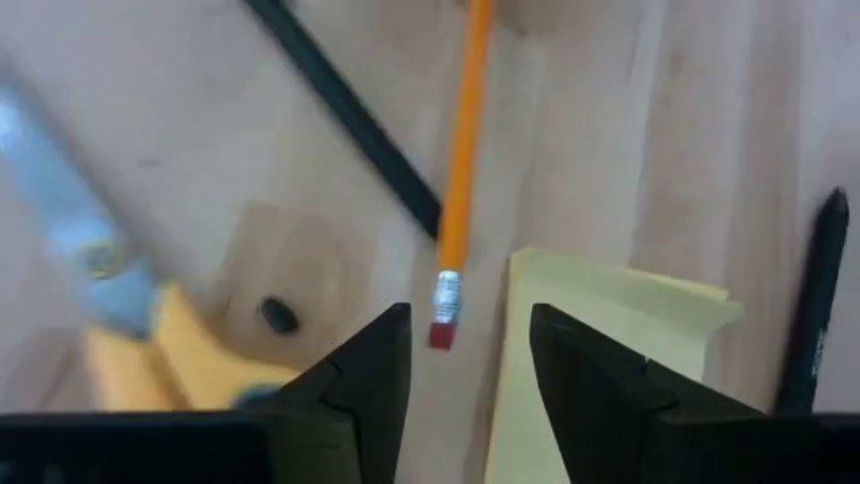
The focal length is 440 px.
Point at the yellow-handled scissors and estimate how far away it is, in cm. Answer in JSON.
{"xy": [176, 335], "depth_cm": 12.0}
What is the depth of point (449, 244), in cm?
14.7
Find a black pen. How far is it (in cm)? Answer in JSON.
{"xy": [352, 114], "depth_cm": 14.3}
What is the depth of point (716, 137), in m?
0.19
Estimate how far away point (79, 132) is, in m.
0.13
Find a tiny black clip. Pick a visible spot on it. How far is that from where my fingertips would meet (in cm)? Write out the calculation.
Where the fingertips would meet: at (473, 319), depth ~ 11.0 cm
Tiny black clip: at (280, 313), depth ~ 13.3 cm
Forward = object depth - fingertip depth = 13.3 - 11.0 = 2.3 cm
Right of the fingertips ~ -5.7 cm
Down from the fingertips ~ 0.2 cm
Straight-line distance = sqrt(forward**2 + right**2 + down**2) = sqrt(2.3**2 + (-5.7)**2 + 0.2**2) = 6.1 cm
